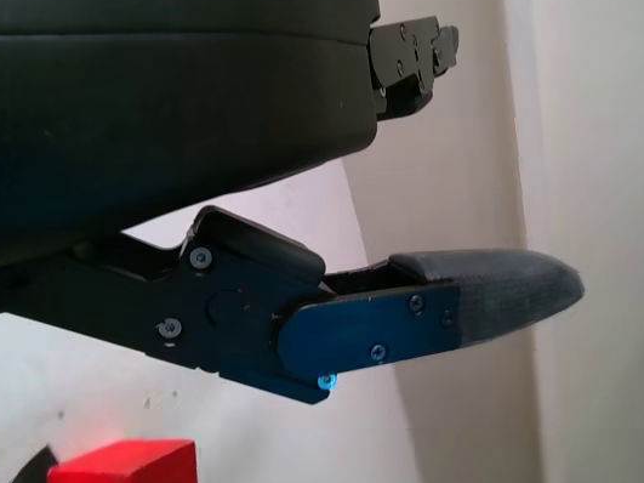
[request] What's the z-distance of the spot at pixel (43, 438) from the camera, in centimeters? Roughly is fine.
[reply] 15cm
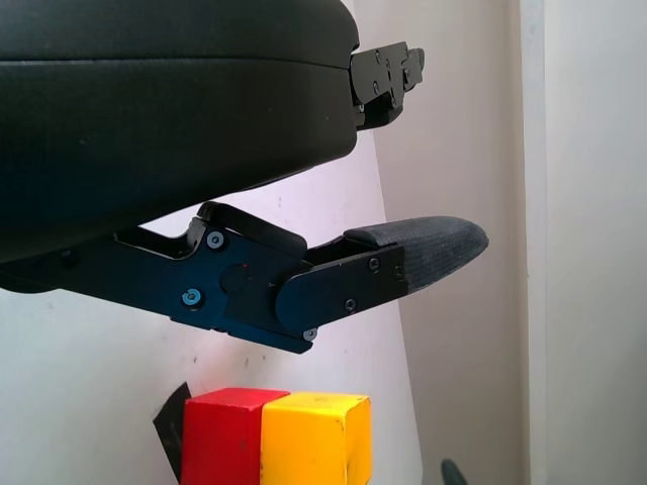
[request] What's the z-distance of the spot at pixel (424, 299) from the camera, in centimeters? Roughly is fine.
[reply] 44cm
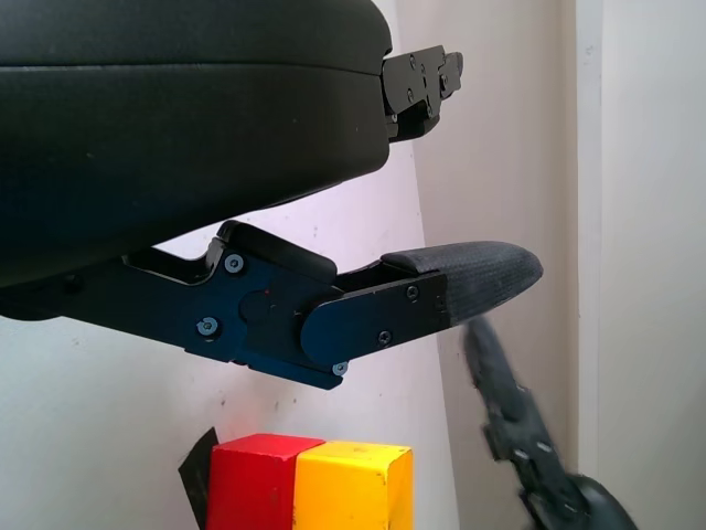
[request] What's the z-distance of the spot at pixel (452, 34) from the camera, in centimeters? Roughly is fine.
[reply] 38cm
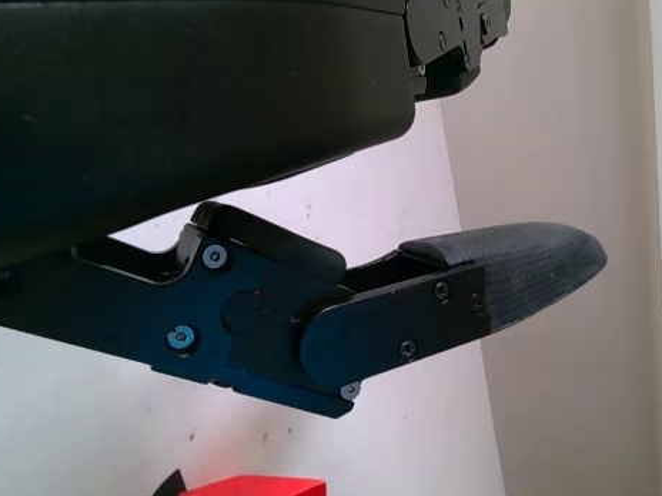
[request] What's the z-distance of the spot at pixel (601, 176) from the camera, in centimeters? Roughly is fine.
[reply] 37cm
